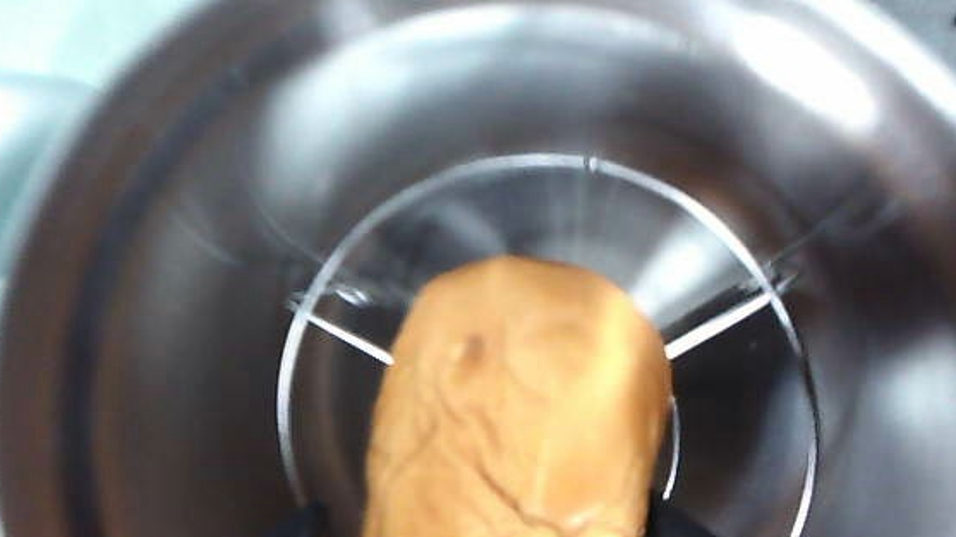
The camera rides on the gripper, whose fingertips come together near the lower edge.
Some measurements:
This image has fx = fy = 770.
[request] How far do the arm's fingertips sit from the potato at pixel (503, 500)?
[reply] Roughly 0.019 m.
